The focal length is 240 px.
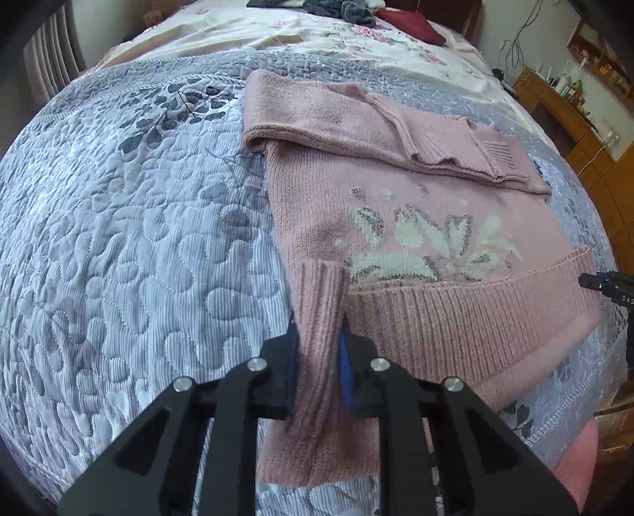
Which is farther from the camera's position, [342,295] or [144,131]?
[144,131]

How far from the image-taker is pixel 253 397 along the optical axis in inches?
2.58

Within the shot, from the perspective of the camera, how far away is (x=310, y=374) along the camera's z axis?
10.0 centimetres

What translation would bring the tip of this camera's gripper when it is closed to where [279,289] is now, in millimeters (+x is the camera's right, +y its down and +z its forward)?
(-24, -16, 24)

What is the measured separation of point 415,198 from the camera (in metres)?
0.217

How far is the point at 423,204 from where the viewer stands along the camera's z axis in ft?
0.705

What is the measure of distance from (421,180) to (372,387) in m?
0.229

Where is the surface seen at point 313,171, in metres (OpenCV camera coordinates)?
(-0.004, -0.078, 0.202)

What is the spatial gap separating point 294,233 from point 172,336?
0.338 feet

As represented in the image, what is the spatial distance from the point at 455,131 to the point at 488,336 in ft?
0.988

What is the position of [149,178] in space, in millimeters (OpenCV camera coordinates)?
(-151, -74, 170)

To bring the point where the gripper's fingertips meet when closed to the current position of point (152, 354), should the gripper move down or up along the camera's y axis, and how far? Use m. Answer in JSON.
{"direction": "down", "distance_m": 0.020}

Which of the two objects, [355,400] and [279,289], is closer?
[355,400]

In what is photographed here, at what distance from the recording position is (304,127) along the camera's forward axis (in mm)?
214

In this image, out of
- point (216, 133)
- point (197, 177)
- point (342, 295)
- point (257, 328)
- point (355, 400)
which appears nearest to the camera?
point (355, 400)

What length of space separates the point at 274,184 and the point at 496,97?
885 millimetres

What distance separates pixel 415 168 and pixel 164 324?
0.272 m

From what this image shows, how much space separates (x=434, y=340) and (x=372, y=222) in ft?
0.326

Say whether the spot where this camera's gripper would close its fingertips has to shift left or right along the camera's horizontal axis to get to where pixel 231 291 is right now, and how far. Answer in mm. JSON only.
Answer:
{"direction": "left", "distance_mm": 53}

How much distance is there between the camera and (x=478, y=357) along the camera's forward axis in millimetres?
142

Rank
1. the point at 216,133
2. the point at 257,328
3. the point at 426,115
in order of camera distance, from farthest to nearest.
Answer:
1. the point at 426,115
2. the point at 216,133
3. the point at 257,328

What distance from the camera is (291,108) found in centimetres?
23.3

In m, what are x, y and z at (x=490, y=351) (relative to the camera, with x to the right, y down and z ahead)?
(0.134, 0.071, 0.145)

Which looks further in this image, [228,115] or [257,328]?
[228,115]

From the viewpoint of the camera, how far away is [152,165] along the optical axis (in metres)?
0.178

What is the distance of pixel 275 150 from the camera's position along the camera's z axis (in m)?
0.198

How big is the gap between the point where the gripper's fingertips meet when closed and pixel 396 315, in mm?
53
